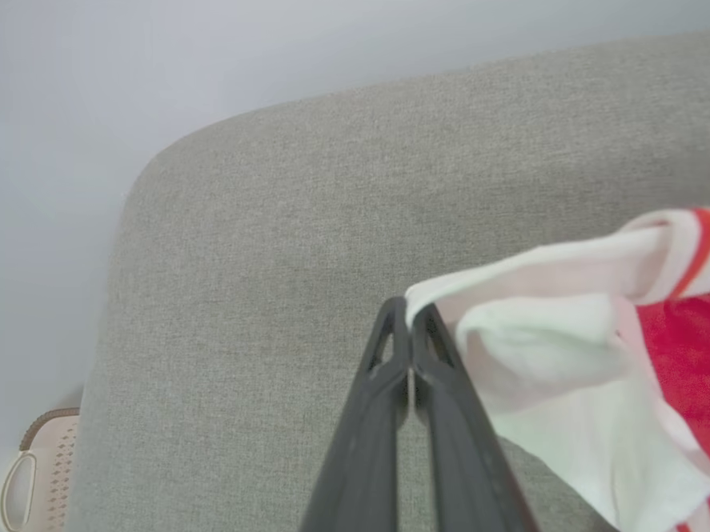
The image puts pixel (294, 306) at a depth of 26cm.
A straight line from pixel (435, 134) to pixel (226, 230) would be 17cm long.
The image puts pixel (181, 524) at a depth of 24cm.
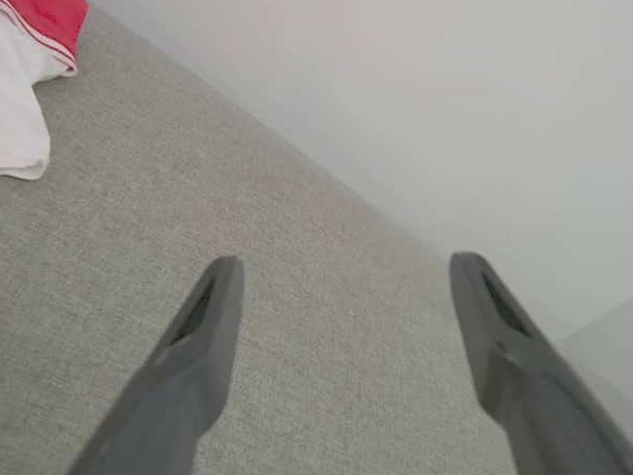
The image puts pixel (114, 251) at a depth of 24cm.
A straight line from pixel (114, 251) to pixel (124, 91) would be 13cm long.
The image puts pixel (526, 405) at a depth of 7cm.
